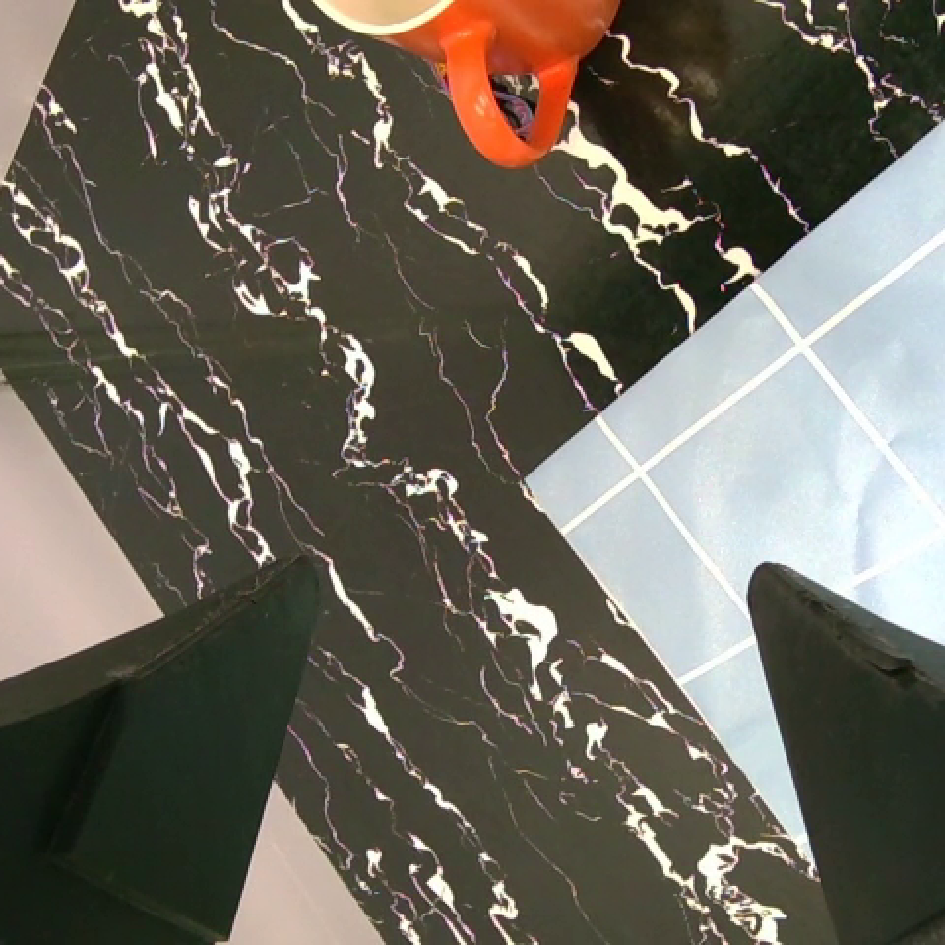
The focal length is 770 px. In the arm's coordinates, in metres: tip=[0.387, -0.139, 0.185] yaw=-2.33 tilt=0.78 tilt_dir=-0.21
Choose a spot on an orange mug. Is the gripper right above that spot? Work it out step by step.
Orange mug: at (485, 38)
Going straight down, the gripper lands at: (737, 444)
Error right in the image ≈ -0.061 m
Error up in the image ≈ 0.127 m
Image right, in the arm's axes = (cos(yaw), sin(yaw)) = (cos(-2.33), sin(-2.33)) = (-0.688, -0.725)
Image up, in the arm's axes = (-sin(yaw), cos(yaw)) = (0.725, -0.688)
Move = error right × image right + error up × image up = -0.061 × (-0.688, -0.725) + 0.127 × (0.725, -0.688) = (0.134, -0.043) m
Goal = tip + move = (0.387, -0.139) + (0.134, -0.043) = (0.521, -0.182) m
Length of the move = √(0.134² + (-0.043)²) = 0.141 m
Lined up (within 0.02 m)? 0.141 ≥ 0.02, so no
